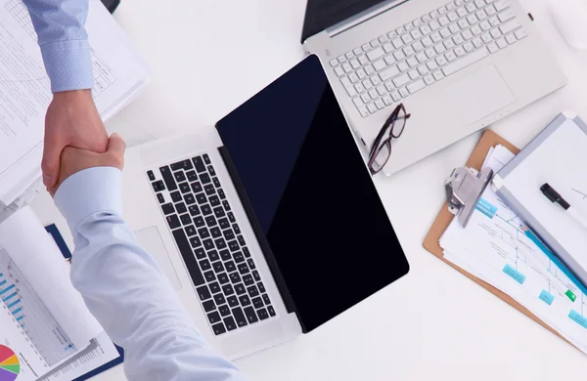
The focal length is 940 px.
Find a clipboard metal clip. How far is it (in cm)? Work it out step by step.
Position in the image: (466, 190)
Edge pixels: (455, 215), (474, 169)
Apparent size = √((474 - 455)² + (215 - 169)²) = 50 px
Physical size ≈ 8.4 cm
Depth = focal length · physical size / apparent size = 940 · 8.4 / 50 = 157.9 cm
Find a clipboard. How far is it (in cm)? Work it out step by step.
Position in the image: (448, 218)
Edge pixels: (485, 130), (487, 290)
Apparent size = √((487 - 485)² + (290 - 130)²) = 160 px
Physical size ≈ 27.0 cm
Depth = focal length · physical size / apparent size = 940 · 27.0 / 160 = 158.6 cm
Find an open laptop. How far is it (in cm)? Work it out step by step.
Position in the image: (265, 217)
Edge pixels: (242, 105), (292, 337)
Apparent size = √((292 - 242)² + (337 - 105)²) = 237 px
Physical size ≈ 36.2 cm
Depth = focal length · physical size / apparent size = 940 · 36.2 / 237 = 143.6 cm
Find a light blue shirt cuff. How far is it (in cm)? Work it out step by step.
Position in the image: (90, 194)
Edge pixels: (58, 208), (121, 180)
Apparent size = √((121 - 58)² + (208 - 180)²) = 69 px
Physical size ≈ 9.1 cm
Depth = focal length · physical size / apparent size = 940 · 9.1 / 69 = 124.0 cm
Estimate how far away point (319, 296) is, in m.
1.417
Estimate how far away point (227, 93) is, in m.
1.568
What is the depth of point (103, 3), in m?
1.503
